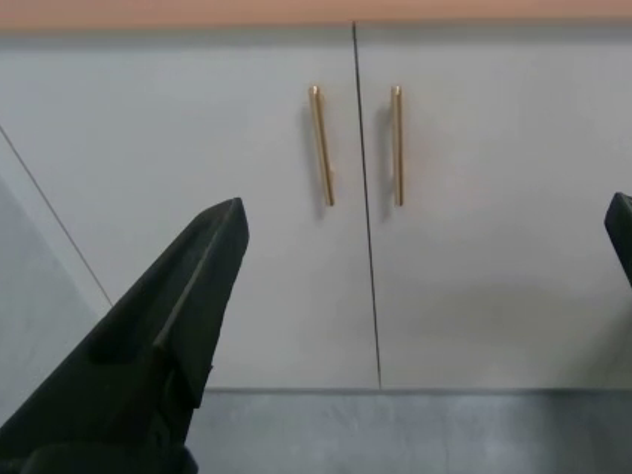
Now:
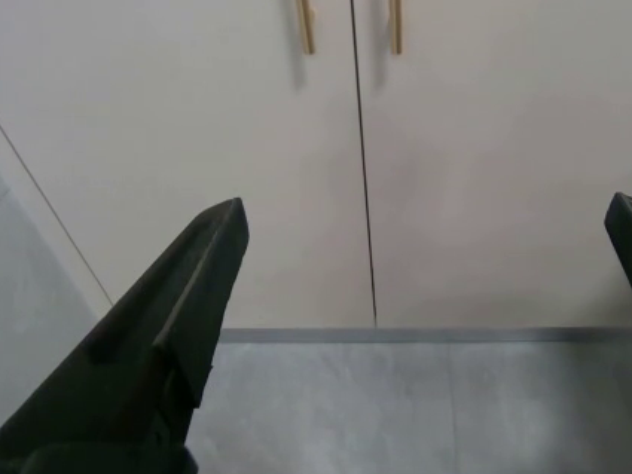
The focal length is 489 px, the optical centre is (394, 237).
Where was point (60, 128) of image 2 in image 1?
[121, 243]
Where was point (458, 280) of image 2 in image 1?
[451, 352]
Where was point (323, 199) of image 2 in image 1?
[337, 294]
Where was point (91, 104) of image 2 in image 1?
[148, 228]
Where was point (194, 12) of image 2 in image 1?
[237, 169]
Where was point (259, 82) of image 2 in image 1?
[287, 215]
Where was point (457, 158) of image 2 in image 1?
[449, 267]
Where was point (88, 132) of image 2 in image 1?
[144, 247]
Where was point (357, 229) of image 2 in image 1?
[365, 315]
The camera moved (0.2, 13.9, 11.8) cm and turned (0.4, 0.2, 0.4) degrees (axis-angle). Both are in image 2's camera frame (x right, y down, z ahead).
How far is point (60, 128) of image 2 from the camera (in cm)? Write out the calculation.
Match in image 1: (121, 243)
Lens distortion: small
Corrected for the turn = (121, 243) rotated by (-0.4, -0.2, -0.4) degrees = (119, 248)
Disparity in y = 248 - 128 = 120 px
Pixels from centre = 248 - 237 = 11 px
Depth = (focal length · move down - pixels from centre · move ahead) / disparity = (489 · 13.9 - 11 · 11.8) / 120 = (6797.1 - 129.8) / 120 = 6667.3 / 120 = 55.6 cm
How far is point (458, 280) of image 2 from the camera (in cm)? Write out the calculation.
Match in image 1: (451, 352)
Lens distortion: small
Corrected for the turn = (451, 352) rotated by (-0.4, -0.2, -0.4) degrees = (450, 355)
Disparity in y = 355 - 280 = 75 px
Pixels from centre = 355 - 237 = 118 px
Depth = (focal length · move down - pixels from centre · move ahead) / disparity = (489 · 13.9 - 118 · 11.8) / 75 = (6797.1 - 1392.4) / 75 = 5404.7 / 75 = 72.1 cm
